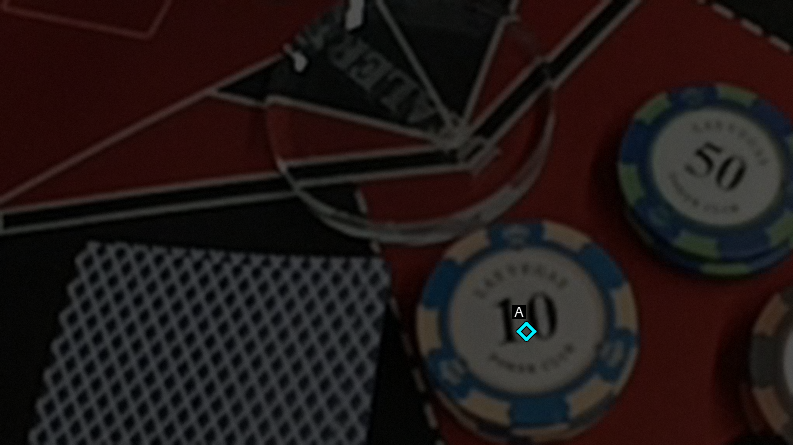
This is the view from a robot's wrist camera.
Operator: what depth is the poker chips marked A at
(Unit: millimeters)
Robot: 189
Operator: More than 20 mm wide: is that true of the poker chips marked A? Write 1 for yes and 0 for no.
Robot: 1
